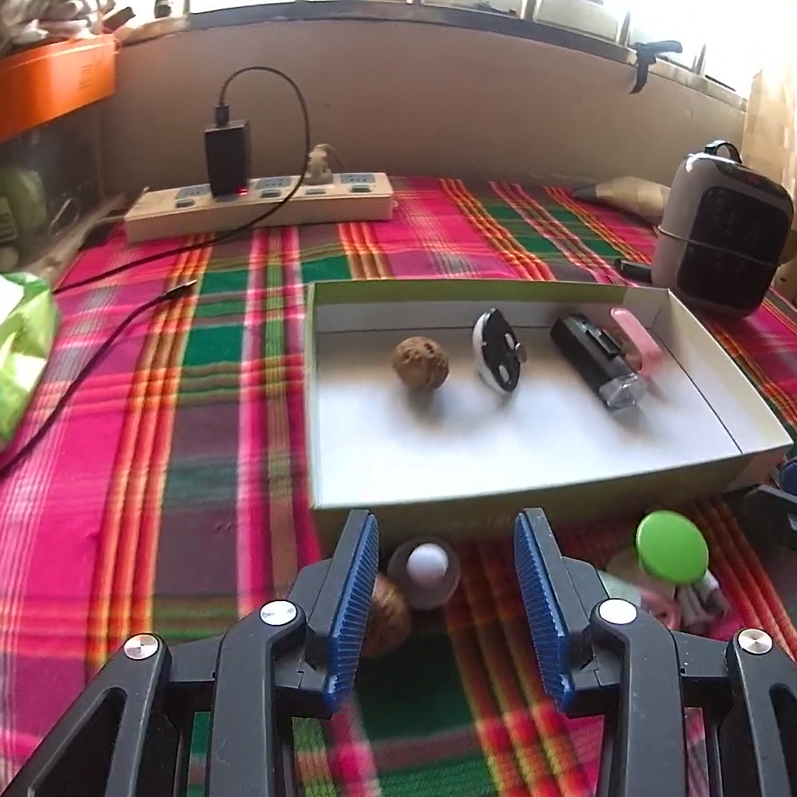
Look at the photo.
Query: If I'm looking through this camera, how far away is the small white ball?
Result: 14.3cm or so.
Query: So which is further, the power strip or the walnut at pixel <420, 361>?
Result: It's the power strip.
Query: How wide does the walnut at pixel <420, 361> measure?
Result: That'd be about 2.7cm.
